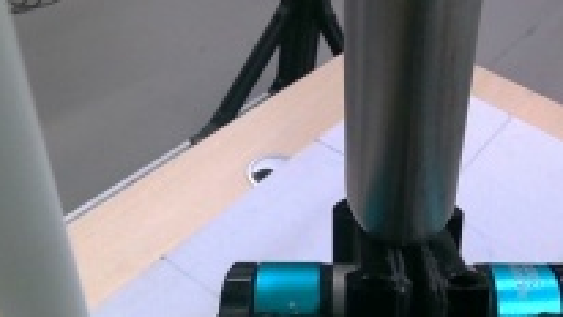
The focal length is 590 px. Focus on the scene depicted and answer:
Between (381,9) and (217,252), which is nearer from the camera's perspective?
(381,9)

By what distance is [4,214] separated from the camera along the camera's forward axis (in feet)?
0.371

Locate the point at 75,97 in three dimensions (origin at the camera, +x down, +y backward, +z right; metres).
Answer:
(-0.159, -1.643, -0.543)

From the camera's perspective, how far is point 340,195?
527 mm

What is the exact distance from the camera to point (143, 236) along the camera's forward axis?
0.490 meters

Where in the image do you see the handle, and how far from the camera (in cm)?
[408, 61], 8.0 cm

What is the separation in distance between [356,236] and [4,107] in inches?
2.42

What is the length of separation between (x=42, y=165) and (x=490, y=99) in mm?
648

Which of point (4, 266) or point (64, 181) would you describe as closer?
point (4, 266)

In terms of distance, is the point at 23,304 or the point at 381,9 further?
the point at 23,304

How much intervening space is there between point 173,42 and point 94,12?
29.4 cm

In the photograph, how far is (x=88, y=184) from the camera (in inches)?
55.34

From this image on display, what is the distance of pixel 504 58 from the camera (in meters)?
2.045

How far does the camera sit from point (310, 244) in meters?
0.481

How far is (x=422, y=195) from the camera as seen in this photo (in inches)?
3.56

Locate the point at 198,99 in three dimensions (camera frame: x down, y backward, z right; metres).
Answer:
(-0.160, -1.690, -0.226)

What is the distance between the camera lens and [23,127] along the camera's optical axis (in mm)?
106

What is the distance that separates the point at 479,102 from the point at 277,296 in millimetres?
627
